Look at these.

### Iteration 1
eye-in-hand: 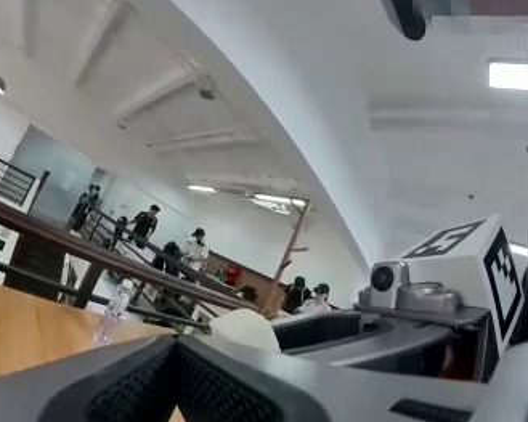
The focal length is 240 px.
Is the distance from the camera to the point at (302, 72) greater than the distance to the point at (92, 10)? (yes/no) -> no
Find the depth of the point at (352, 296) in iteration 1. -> approximately 4.92 m

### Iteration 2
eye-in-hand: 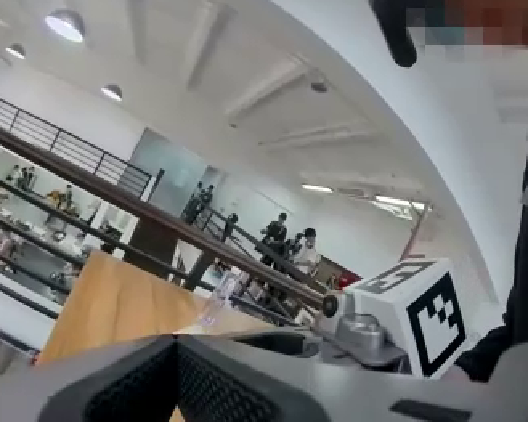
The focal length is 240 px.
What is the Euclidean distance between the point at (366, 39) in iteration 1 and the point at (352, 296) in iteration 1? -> approximately 4.36 m
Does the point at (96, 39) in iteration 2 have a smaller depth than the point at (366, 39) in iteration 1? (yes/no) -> no
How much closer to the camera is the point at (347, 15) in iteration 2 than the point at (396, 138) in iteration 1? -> 1.82 m
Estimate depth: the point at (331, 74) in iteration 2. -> approximately 1.40 m
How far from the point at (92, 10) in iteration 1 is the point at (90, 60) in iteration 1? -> approximately 1.43 m
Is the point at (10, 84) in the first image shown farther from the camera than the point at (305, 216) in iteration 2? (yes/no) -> no
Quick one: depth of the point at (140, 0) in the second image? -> approximately 2.93 m
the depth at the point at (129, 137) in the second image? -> approximately 5.92 m
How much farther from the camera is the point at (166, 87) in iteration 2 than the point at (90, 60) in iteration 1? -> 2.06 m
